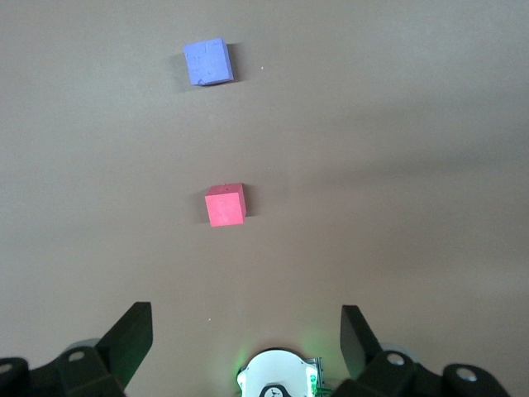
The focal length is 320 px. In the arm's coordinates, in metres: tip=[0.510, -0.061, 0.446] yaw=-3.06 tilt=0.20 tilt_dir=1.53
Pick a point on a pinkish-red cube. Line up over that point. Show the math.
Pinkish-red cube: pixel (225, 206)
Spot straight below the gripper: (267, 166)
Offset right in the image ≈ -0.073 m
Offset up in the image ≈ -0.059 m
Image right, in the arm's axes = (cos(yaw), sin(yaw)) = (cos(-3.06), sin(-3.06)) = (-0.997, -0.082)
Image up, in the arm's axes = (-sin(yaw), cos(yaw)) = (0.082, -0.997)
Move = offset right · image right + offset up · image up = -0.073 · (-0.997, -0.082) + (-0.059) · (0.082, -0.997) = (0.068, 0.065) m
Target = tip + move = (0.510, -0.061) + (0.068, 0.065) = (0.578, 0.004) m
Length of the move = √(0.068² + 0.065²) = 0.094 m
Already lined up (within 0.02 m)? 0.094 ≥ 0.02, so no
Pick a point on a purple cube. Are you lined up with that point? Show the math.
Purple cube: pixel (207, 63)
Spot straight below the gripper: (267, 166)
Offset right in the image ≈ -0.086 m
Offset up in the image ≈ 0.174 m
Image right, in the arm's axes = (cos(yaw), sin(yaw)) = (cos(-3.06), sin(-3.06)) = (-0.997, -0.082)
Image up, in the arm's axes = (-sin(yaw), cos(yaw)) = (0.082, -0.997)
Move = offset right · image right + offset up · image up = -0.086 · (-0.997, -0.082) + 0.174 · (0.082, -0.997) = (0.100, -0.166) m
Target = tip + move = (0.510, -0.061) + (0.100, -0.166) = (0.610, -0.227) m
Length of the move = √(0.100² + (-0.166)²) = 0.194 m
Lined up (within 0.02 m)? 0.194 ≥ 0.02, so no
